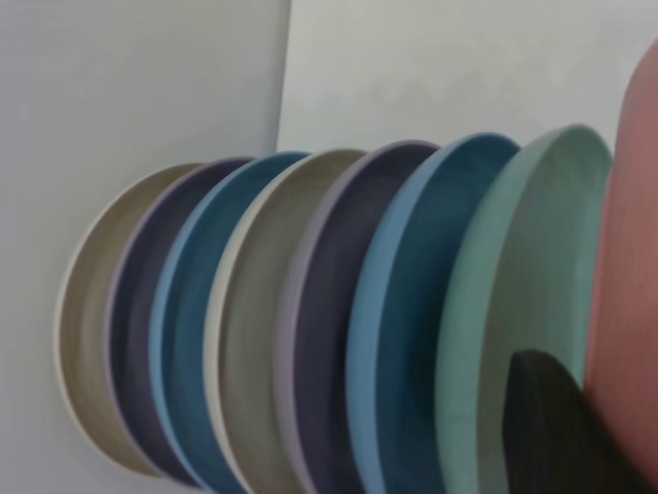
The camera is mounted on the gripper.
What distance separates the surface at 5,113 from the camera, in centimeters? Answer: Close to 36.1 centimeters.
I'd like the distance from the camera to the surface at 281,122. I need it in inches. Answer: 20.6 inches.
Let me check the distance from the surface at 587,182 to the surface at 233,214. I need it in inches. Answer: Straight line: 6.7 inches.
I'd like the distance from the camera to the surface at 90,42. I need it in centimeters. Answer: It's roughly 39.7 centimeters from the lens.
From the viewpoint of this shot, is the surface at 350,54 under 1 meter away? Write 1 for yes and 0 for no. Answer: 1
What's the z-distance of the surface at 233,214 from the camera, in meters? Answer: Approximately 0.305 meters.
